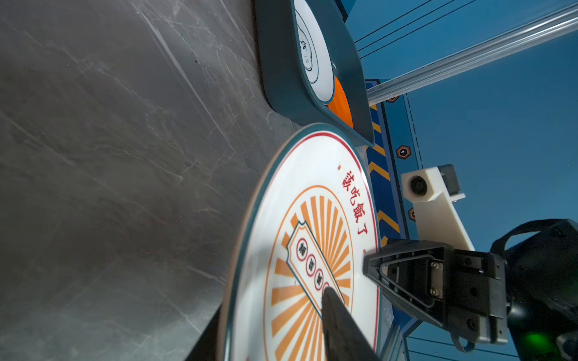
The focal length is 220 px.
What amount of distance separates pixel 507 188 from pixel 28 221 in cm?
88.9

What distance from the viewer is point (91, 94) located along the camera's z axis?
0.137 meters

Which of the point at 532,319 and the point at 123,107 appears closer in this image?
the point at 123,107

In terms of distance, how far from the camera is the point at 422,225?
0.245 m

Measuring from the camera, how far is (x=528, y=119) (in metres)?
0.600

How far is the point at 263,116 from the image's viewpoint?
0.946 ft

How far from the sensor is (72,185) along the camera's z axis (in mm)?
123

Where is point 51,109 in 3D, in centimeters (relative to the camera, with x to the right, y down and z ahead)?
(-13.6, -3.8, 12.0)

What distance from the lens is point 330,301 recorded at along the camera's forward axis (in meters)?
0.084

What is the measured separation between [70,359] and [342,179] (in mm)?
185

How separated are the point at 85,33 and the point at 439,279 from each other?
327 mm

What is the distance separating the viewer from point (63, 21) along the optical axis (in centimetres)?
13.1

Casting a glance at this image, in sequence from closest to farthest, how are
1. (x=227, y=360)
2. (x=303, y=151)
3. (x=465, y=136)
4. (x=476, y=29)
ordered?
(x=227, y=360) → (x=303, y=151) → (x=476, y=29) → (x=465, y=136)

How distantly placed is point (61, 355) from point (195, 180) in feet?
0.398

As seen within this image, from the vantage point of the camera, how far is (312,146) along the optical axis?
0.381ft

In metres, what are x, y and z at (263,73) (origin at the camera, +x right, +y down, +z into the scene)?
(-0.034, -0.134, 0.287)

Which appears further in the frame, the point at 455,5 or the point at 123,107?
the point at 455,5

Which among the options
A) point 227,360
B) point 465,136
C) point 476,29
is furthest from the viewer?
point 465,136

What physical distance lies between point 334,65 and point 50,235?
58.6 centimetres

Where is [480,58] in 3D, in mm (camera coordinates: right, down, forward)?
(552, -331, 641)

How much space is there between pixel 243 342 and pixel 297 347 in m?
0.049

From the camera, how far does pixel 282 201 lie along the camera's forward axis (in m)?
0.096

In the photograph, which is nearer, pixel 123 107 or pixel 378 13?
pixel 123 107
